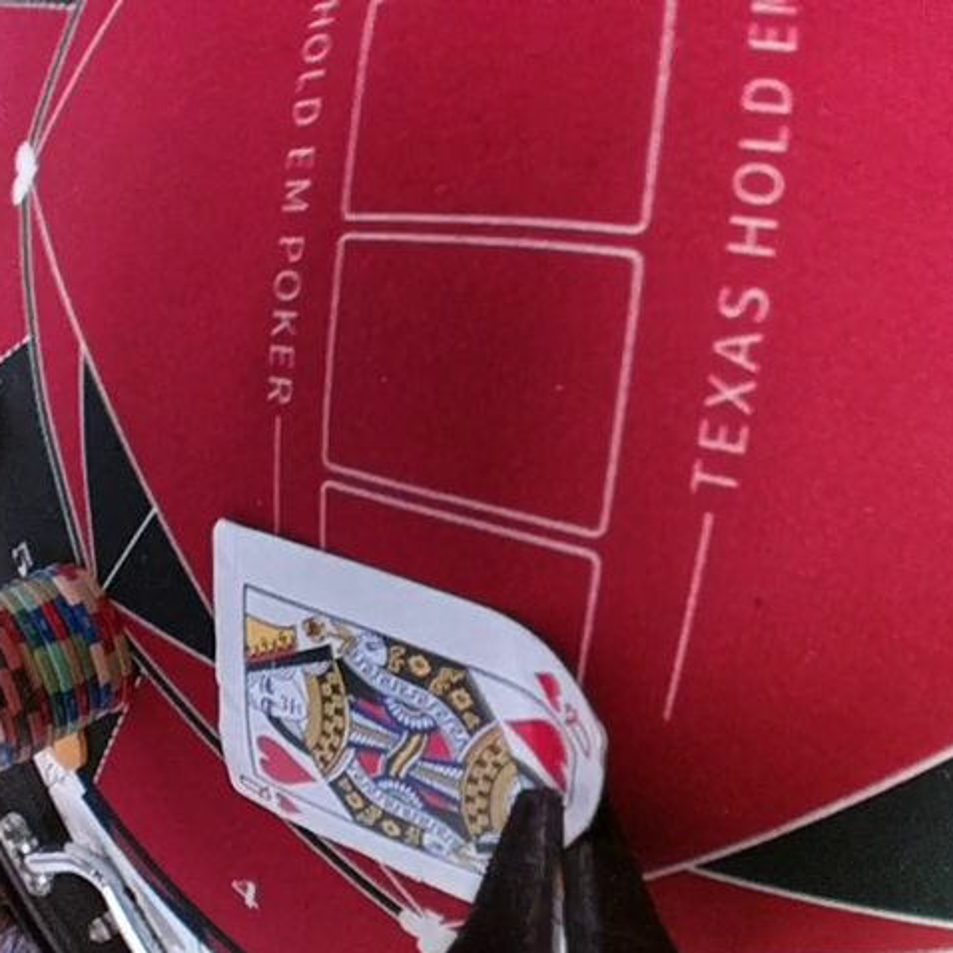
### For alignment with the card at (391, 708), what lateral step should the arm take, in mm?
left: 27

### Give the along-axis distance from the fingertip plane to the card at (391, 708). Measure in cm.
1.3

